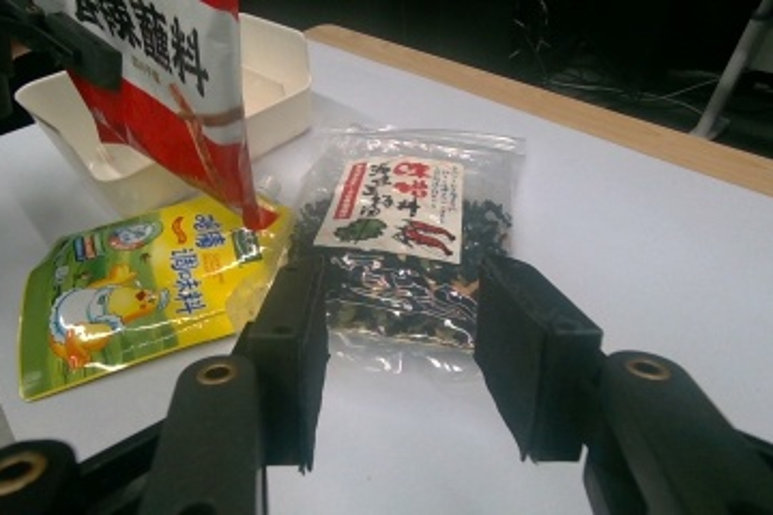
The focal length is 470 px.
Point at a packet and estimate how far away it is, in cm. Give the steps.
Position in the image: (149, 284)
Opposite edges: (19, 328), (286, 240)
Apparent span = sqrt((286 - 19)^2 + (328 - 240)^2) = 281 px
Actual span: about 18.7 cm
Distance from the camera = focal length * actual span / apparent span = 470 * 18.7 / 281 = 31.3 cm
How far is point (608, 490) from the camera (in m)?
0.065
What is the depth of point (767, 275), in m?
0.312
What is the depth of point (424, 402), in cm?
26.8
